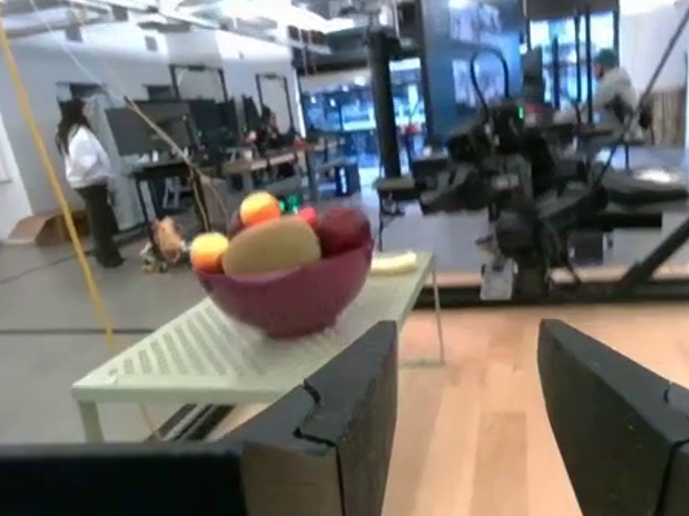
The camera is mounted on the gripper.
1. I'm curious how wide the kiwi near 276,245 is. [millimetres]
37 millimetres.
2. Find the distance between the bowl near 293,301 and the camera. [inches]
14.3 inches.
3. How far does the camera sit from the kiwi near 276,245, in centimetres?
35.5 centimetres.
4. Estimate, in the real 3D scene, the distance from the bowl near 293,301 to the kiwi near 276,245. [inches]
1.7 inches.
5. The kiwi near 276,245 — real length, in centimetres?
6.7 centimetres.
